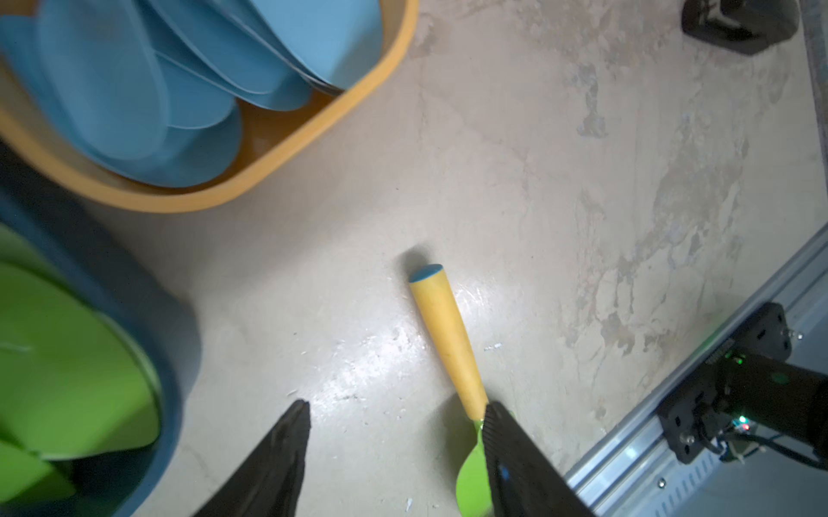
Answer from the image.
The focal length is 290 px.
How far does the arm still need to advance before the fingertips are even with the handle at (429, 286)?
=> 9.2 cm
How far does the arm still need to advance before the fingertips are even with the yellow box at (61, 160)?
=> 3.3 cm
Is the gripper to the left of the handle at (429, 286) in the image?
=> yes
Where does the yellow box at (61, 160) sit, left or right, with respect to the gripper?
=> left
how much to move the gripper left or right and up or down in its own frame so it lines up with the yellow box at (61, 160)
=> left 10.9 cm, then up 7.1 cm
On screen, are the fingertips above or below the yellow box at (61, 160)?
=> below
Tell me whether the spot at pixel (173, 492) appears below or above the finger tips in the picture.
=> below
